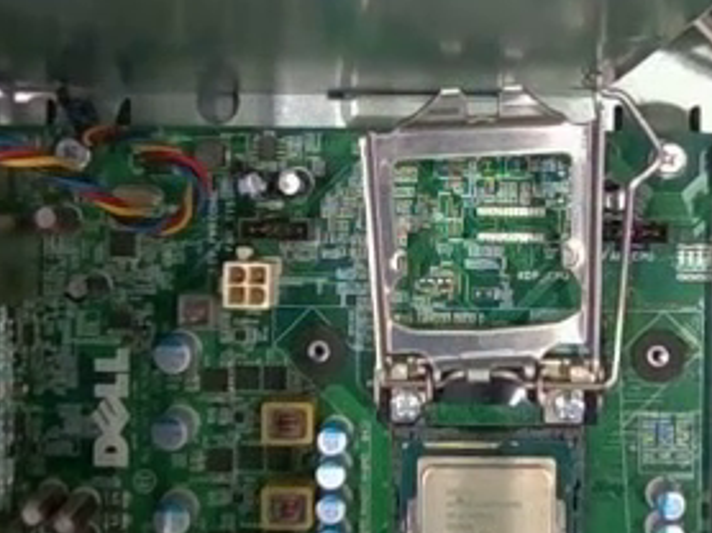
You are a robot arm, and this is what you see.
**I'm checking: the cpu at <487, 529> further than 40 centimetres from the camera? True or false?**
False.

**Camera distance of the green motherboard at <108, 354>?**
~23.4 centimetres.

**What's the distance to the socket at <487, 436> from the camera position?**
~22.4 centimetres.

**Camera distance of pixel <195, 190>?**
~22.9 centimetres.

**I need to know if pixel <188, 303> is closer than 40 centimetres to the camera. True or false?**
True.

